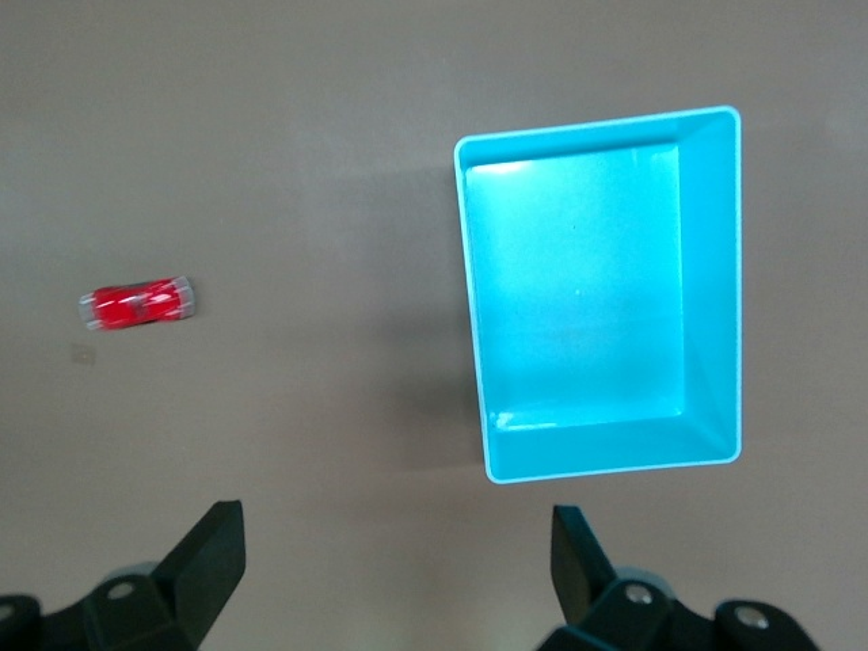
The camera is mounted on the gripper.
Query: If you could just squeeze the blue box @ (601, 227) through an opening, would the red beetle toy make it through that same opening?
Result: yes
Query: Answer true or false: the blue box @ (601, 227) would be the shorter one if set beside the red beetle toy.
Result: false
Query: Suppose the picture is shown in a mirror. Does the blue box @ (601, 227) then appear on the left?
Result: yes
